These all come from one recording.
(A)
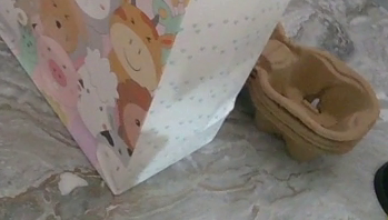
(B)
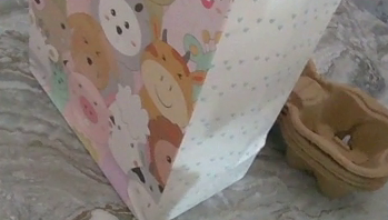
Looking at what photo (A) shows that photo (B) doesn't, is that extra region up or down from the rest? down
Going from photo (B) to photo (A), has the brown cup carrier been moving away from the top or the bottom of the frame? the bottom
